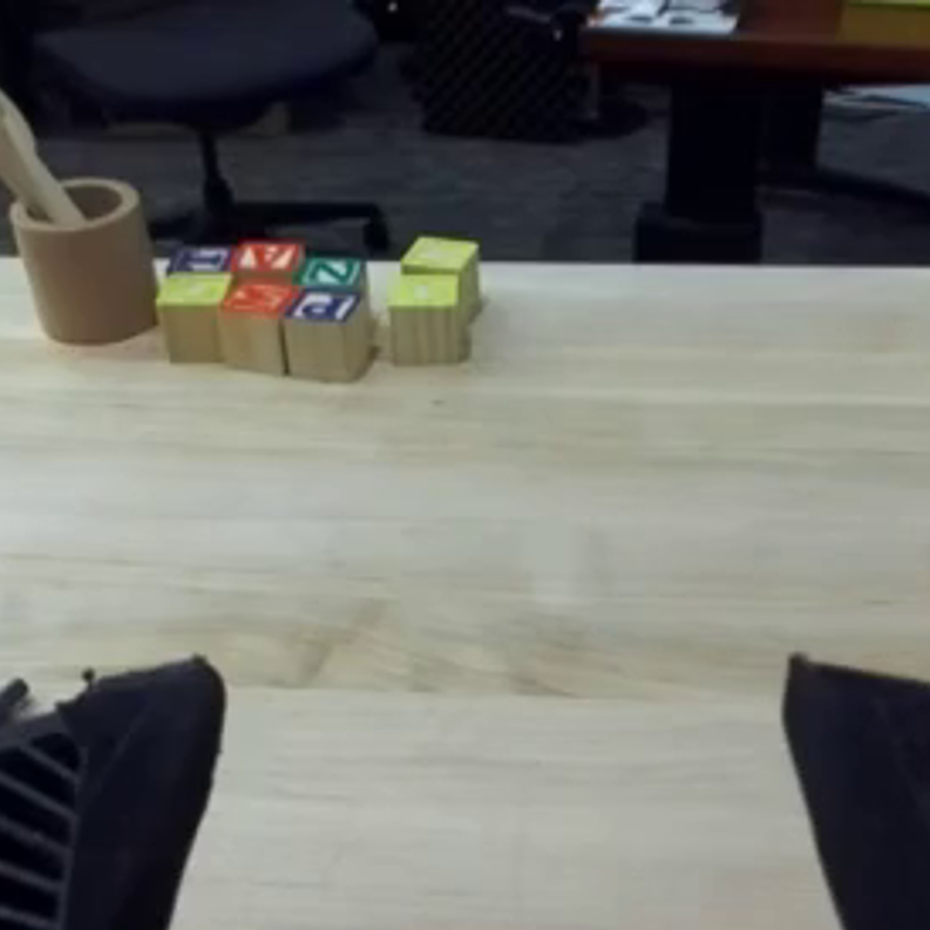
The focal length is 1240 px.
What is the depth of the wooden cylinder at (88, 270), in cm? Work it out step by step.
Physical size ≈ 7.7 cm
Opposite edges: (69, 180), (104, 339)
Size in the image = √((104 - 69)² + (339 - 180)²) = 163 px
Distance from the camera = focal length · physical size / size in the image = 1240 · 7.7 / 163 = 58.6 cm
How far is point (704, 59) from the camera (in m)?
1.266
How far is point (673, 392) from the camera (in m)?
0.543
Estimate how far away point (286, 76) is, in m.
2.047
